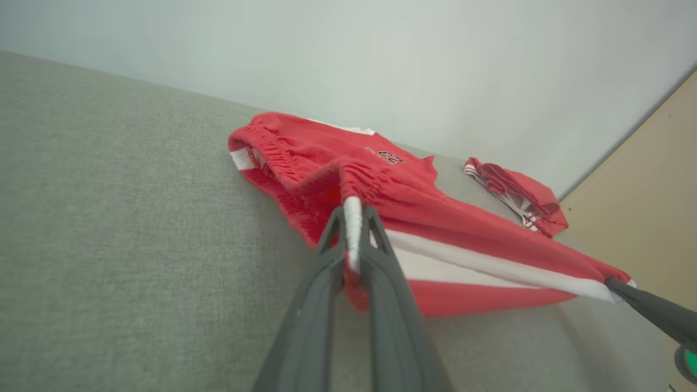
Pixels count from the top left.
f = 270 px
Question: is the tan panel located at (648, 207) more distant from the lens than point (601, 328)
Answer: yes

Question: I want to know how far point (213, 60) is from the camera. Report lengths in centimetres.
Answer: Somewhere near 45.0 centimetres.

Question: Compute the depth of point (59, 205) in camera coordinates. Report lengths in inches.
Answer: I'd say 5.7 inches.

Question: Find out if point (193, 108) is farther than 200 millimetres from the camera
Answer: yes

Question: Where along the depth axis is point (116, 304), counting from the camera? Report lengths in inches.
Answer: It's roughly 5.0 inches from the lens.

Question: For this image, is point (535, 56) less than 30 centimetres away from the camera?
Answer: no

